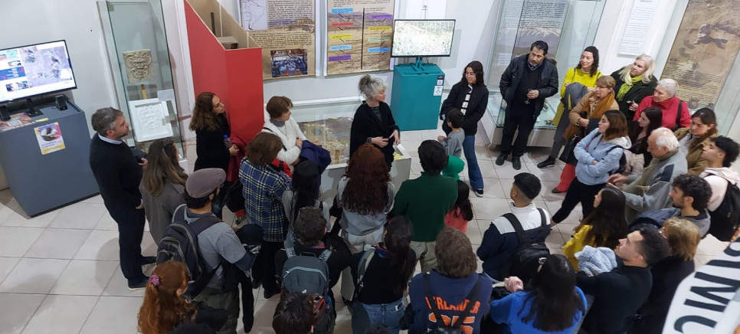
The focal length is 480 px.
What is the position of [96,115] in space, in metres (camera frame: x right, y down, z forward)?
(-1.86, -0.35, 3.27)

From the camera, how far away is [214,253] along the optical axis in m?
2.70

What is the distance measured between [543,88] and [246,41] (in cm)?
336

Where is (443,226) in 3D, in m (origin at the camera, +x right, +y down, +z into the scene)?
(0.51, 0.41, 3.35)

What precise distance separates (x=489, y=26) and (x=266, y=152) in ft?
16.4

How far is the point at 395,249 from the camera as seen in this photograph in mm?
2566

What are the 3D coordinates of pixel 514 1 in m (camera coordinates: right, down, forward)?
(2.01, -2.30, 6.68)

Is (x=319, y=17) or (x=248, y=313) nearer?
(x=248, y=313)

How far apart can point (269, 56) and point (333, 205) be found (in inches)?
139

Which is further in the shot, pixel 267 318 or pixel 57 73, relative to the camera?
pixel 57 73

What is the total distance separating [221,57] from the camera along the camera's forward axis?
13.6ft

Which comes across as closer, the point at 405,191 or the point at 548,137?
the point at 405,191

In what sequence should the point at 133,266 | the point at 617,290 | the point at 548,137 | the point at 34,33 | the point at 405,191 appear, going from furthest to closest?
the point at 548,137 > the point at 34,33 > the point at 133,266 > the point at 405,191 > the point at 617,290

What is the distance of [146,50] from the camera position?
5078 millimetres

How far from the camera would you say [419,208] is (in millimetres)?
3230

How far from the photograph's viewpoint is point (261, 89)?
424 centimetres

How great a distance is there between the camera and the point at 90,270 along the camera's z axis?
4.17m

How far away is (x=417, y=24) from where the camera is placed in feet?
21.8

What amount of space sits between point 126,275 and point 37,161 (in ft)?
5.49

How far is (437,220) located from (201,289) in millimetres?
1568

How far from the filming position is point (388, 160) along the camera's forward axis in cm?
477

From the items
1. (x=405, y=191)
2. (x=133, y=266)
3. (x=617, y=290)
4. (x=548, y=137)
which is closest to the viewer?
(x=617, y=290)

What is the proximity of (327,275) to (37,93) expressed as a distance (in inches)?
150
